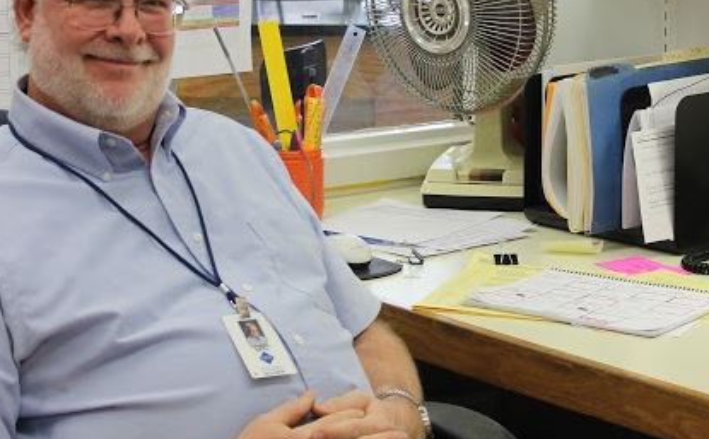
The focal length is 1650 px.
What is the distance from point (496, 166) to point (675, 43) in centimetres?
44

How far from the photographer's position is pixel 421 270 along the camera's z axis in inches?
95.7

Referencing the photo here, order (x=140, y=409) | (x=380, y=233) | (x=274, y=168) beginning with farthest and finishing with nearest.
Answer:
(x=380, y=233)
(x=274, y=168)
(x=140, y=409)

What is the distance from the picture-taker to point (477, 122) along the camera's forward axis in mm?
2815

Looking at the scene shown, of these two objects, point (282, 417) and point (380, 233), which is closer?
point (282, 417)

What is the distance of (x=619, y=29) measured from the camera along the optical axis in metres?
3.06

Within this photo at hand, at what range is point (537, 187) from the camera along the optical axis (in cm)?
272

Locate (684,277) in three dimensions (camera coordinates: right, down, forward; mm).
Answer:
(468, 82, 2334)

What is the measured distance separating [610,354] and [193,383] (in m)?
0.53

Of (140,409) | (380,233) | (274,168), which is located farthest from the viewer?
(380,233)

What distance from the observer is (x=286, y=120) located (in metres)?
2.62

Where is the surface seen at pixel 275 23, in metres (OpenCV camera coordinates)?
(-0.13, -0.32, 2.72)

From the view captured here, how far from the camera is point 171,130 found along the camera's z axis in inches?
76.8

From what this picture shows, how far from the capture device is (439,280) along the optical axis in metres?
2.37

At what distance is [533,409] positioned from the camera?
9.84 ft

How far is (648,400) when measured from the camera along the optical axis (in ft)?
6.23

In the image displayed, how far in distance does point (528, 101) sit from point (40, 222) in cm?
110

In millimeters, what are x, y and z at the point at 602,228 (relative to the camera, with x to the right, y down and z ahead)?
(386, 13, 2562)

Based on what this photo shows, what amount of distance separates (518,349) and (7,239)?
67 cm

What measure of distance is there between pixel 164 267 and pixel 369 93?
4.14 ft

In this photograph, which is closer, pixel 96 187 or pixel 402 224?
pixel 96 187

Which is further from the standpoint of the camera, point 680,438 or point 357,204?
point 357,204

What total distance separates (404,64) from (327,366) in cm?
98
